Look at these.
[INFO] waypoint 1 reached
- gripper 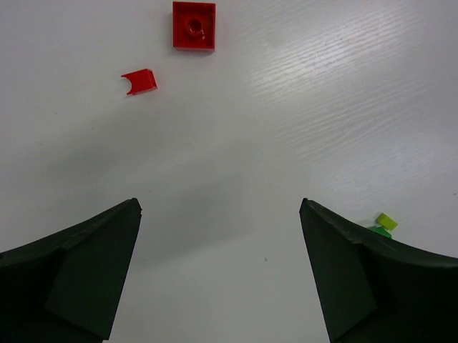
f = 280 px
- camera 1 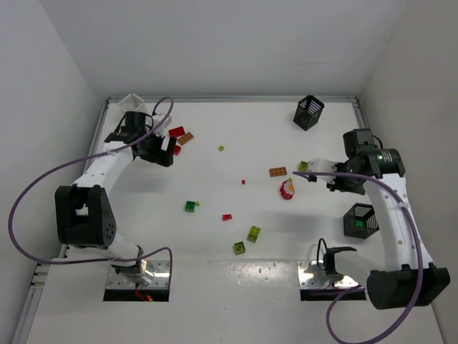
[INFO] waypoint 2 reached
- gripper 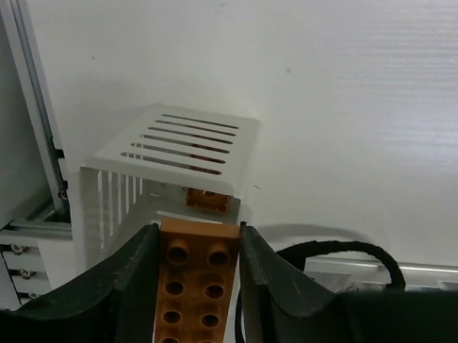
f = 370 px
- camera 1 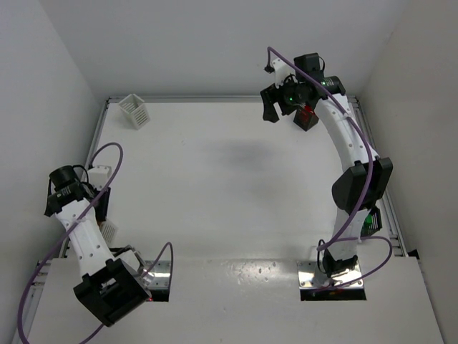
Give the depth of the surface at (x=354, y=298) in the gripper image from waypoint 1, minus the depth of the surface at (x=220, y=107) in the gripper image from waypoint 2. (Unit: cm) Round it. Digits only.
-16
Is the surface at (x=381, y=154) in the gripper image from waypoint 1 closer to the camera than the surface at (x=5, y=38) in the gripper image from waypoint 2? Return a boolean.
True
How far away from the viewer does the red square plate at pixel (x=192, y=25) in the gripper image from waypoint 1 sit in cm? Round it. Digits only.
21
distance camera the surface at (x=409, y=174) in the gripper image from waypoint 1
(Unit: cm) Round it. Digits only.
27
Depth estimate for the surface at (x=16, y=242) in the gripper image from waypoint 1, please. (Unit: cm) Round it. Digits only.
27
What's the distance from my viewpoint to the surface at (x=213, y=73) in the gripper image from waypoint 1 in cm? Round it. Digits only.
24
